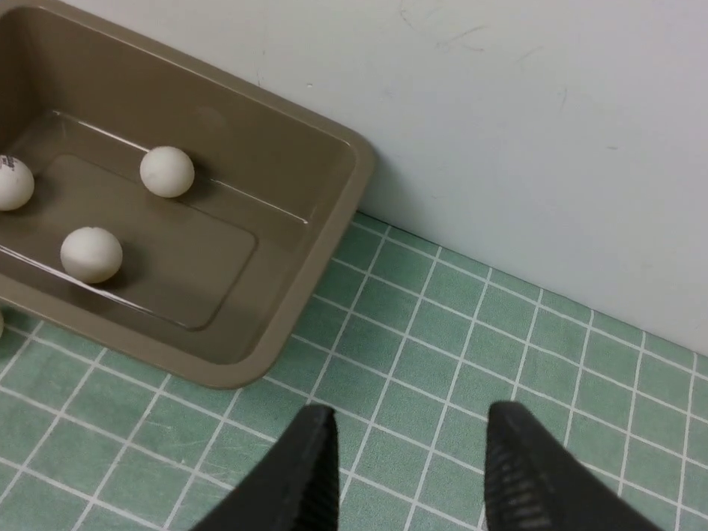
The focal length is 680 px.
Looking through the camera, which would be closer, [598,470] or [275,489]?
[275,489]

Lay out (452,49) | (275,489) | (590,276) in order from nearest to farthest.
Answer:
(275,489), (452,49), (590,276)

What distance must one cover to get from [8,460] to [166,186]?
0.23m

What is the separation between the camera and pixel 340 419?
19.42 inches

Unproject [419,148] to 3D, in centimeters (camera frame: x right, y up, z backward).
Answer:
(5.0, 9.0, -52.0)

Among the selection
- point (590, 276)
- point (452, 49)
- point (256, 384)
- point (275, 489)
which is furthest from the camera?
point (590, 276)

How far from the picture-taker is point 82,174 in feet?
1.84

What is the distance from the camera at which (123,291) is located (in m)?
0.51

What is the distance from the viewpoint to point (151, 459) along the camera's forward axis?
17.85 inches

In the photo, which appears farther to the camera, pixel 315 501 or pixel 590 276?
pixel 590 276

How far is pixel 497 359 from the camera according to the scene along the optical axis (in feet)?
1.79

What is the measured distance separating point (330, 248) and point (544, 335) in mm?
219

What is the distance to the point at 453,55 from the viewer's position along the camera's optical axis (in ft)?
1.46

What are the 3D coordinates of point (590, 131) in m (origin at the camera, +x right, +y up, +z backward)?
(0.159, 0.090, -0.452)

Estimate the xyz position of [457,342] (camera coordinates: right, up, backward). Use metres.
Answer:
(0.084, -0.063, -0.546)

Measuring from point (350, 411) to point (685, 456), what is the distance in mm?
274

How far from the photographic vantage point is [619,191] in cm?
48.2

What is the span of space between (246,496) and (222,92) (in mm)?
469

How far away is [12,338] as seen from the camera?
47.8 cm

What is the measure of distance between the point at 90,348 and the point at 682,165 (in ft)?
1.39

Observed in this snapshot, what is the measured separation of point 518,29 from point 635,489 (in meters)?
0.35

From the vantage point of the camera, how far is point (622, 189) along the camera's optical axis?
481 millimetres

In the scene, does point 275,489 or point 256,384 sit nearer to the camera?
point 275,489
